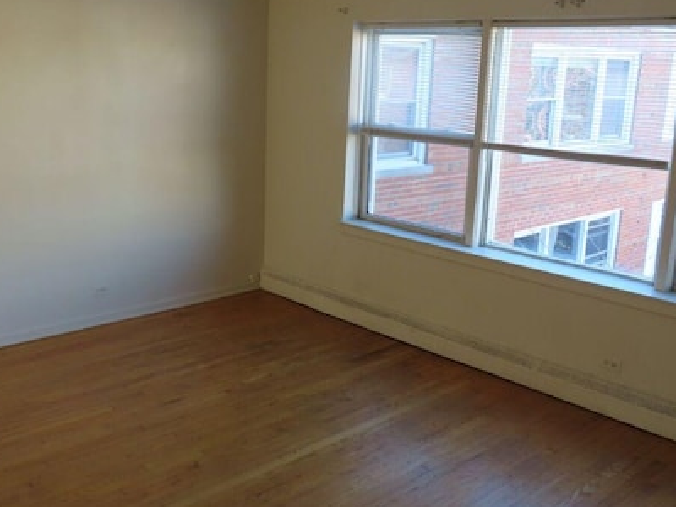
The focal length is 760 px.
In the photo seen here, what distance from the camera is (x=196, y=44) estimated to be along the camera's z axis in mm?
5105

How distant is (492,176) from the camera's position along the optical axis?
451 centimetres

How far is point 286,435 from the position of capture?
144 inches

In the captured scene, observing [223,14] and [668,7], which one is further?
[223,14]

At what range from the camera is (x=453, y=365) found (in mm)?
4601

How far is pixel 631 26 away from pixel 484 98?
0.89 m

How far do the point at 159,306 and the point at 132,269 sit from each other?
363mm

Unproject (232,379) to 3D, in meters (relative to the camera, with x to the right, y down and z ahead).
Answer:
(-0.60, 0.71, 4.26)

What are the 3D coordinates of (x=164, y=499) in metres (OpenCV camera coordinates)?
(-0.71, 1.01, 3.08)

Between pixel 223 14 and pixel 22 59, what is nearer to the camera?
pixel 22 59

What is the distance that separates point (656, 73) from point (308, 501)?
8.50ft

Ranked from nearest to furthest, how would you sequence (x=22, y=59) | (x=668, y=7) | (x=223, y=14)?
1. (x=668, y=7)
2. (x=22, y=59)
3. (x=223, y=14)

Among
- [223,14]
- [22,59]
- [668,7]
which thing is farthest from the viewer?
[223,14]

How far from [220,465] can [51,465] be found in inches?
29.2

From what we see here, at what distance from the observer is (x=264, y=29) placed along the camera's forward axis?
18.0 ft

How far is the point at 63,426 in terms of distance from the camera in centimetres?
363

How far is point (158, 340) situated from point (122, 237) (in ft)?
2.50

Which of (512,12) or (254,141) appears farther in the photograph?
(254,141)

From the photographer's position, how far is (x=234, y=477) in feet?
10.7

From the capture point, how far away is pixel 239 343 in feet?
15.7

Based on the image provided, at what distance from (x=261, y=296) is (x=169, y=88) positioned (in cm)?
171

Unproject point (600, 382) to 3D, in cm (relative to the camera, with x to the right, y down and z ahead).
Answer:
(137, 68, 404)

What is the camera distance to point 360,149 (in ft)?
17.0
